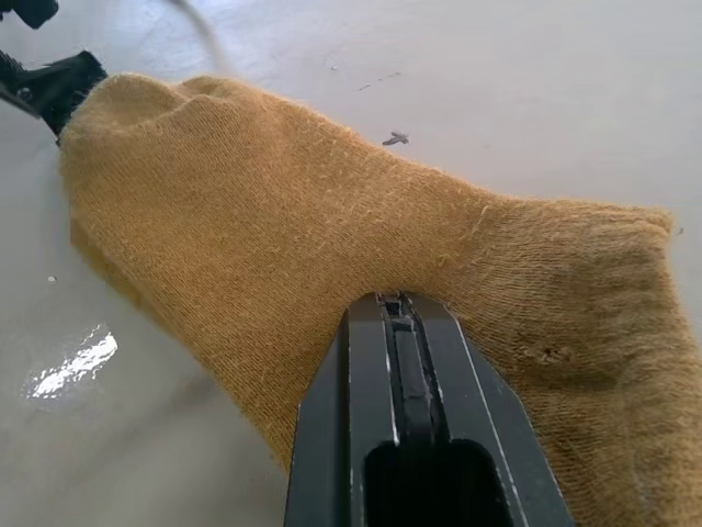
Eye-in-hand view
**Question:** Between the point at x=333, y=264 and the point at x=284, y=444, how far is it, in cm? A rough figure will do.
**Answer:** 4 centimetres

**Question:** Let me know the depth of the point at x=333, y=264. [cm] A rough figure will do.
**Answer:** 10 centimetres

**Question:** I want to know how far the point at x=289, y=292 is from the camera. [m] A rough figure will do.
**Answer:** 0.10 metres

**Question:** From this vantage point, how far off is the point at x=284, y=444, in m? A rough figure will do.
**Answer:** 0.09 metres

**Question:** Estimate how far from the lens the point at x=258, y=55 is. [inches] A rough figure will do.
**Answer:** 8 inches

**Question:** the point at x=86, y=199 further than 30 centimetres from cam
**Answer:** No

